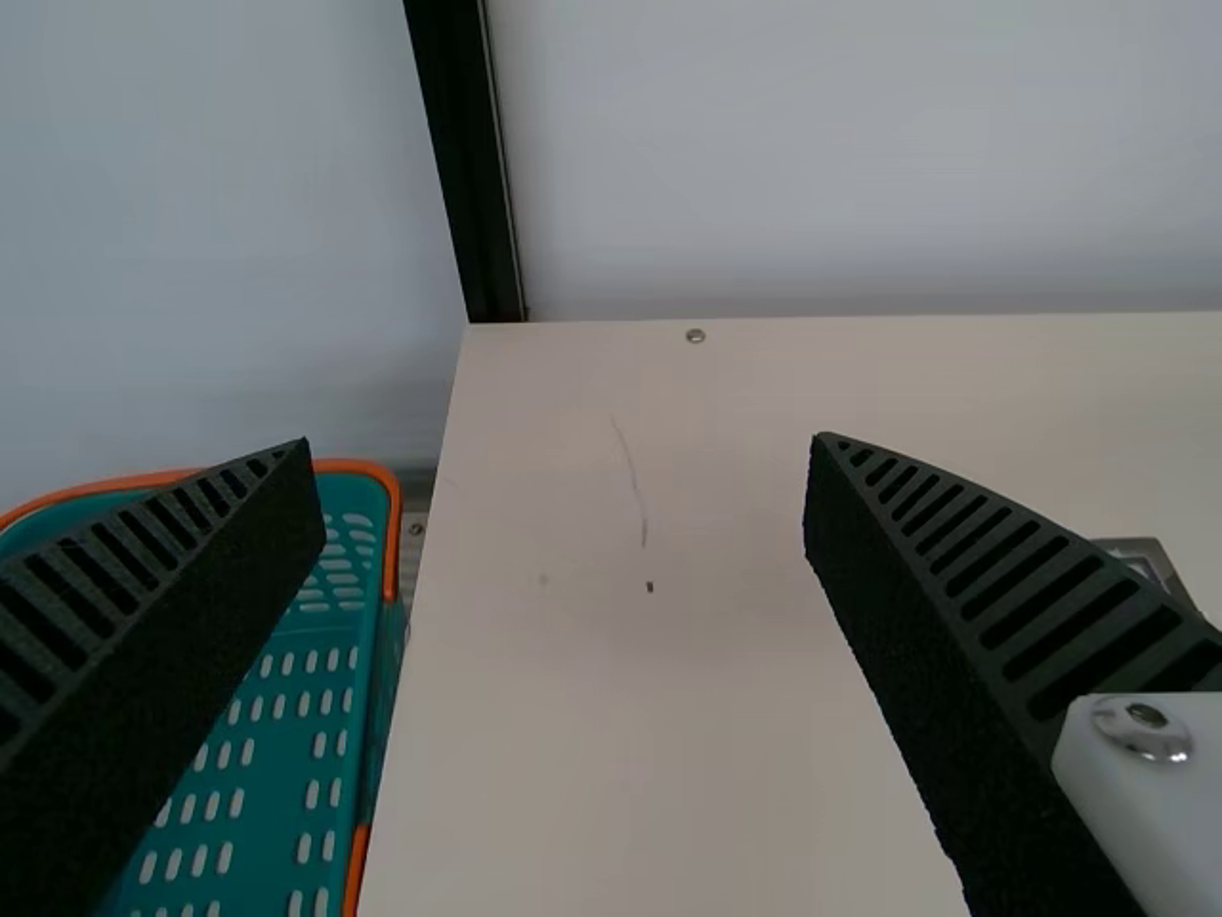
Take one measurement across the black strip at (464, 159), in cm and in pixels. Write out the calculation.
True size ~ 4.0 cm
Edges: (438, 165), (502, 153)
Size in pixels = sqrt((502 - 438)**2 + (165 - 153)**2) = 65 px
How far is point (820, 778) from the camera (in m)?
0.34
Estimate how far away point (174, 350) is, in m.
0.62
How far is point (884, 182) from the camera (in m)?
0.53
